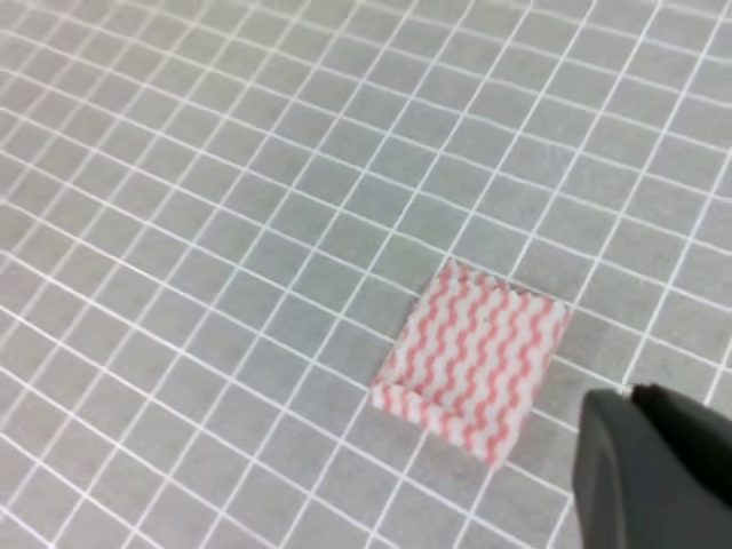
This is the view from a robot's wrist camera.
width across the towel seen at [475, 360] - 10 cm.
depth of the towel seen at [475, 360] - 47 cm.
